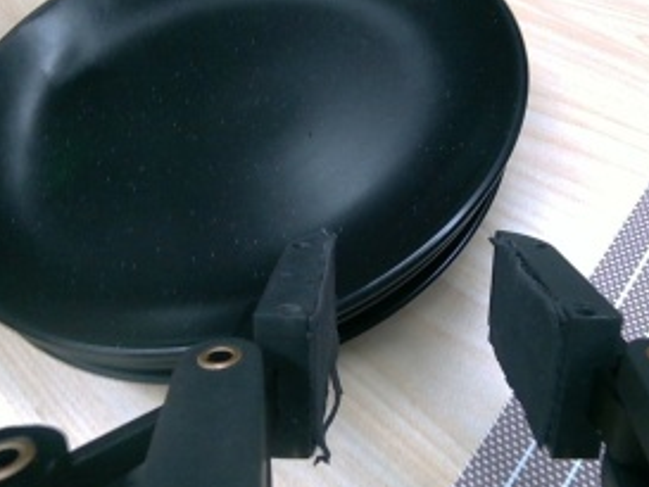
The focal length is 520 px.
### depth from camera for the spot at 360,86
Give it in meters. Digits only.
0.222

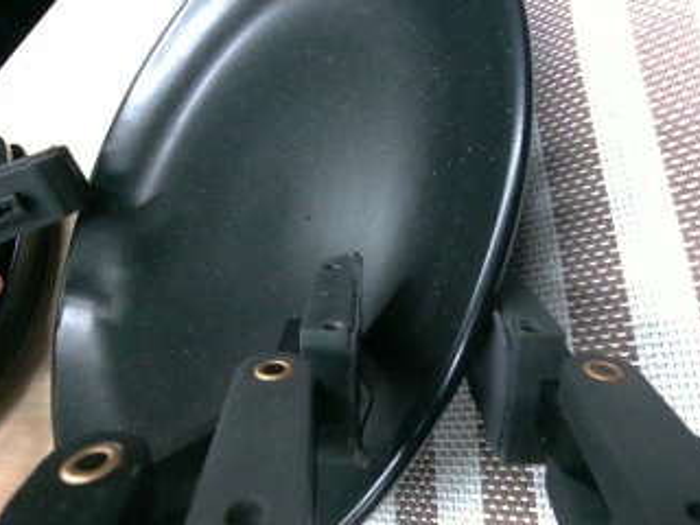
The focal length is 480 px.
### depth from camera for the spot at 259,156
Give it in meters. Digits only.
0.177

